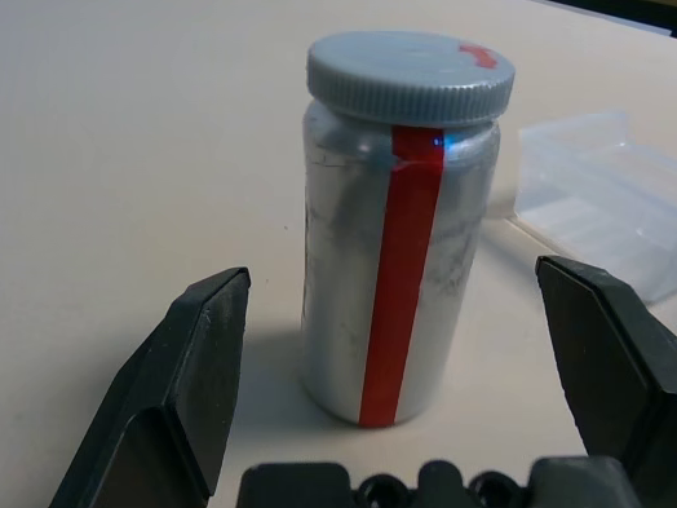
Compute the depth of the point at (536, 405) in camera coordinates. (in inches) 7.4 in
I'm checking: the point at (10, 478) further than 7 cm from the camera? yes
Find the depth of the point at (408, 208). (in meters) 0.124 m
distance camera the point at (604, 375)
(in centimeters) 8.9 cm
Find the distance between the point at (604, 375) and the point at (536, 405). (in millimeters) 110 mm
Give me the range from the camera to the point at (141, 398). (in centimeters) 7.9 cm
